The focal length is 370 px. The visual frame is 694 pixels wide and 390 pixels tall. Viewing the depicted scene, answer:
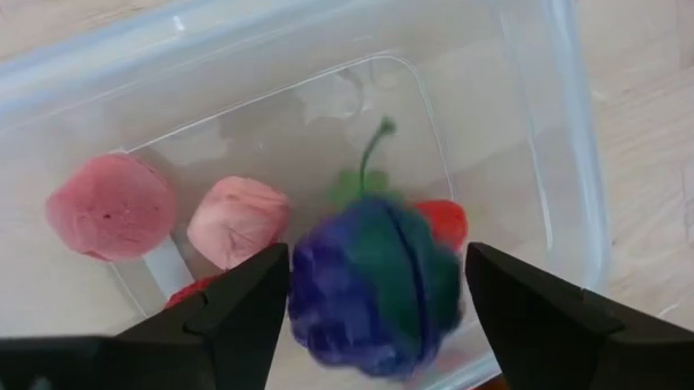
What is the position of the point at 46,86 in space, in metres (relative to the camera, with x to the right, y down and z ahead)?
(-0.094, -0.034, 0.115)

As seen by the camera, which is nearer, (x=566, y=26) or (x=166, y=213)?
(x=166, y=213)

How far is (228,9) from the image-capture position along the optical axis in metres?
0.12

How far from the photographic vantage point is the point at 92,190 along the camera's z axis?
9.9 cm

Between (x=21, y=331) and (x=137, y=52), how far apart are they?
106 mm

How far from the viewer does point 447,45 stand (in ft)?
0.46

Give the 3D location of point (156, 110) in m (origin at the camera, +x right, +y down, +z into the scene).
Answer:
(-0.064, -0.028, 0.123)

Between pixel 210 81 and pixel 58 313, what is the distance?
9.9cm

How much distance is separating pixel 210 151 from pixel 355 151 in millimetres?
52

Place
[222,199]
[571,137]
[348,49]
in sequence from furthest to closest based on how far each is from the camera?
[571,137] → [348,49] → [222,199]

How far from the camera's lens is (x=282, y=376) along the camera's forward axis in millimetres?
157

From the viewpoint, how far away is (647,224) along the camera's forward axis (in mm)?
185

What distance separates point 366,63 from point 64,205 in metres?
0.10

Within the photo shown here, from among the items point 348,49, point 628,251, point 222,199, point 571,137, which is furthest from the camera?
point 628,251

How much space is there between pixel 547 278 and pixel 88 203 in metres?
0.12

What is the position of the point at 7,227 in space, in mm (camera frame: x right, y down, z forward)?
(-112, 11, 121)

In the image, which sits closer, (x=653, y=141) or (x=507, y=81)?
(x=507, y=81)

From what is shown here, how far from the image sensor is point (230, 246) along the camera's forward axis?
112mm

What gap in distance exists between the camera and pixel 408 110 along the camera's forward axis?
0.14m

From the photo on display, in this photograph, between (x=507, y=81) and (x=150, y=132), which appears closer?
(x=150, y=132)

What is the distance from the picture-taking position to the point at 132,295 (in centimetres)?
13.5

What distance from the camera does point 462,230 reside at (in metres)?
0.14

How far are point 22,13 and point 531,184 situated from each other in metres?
0.19
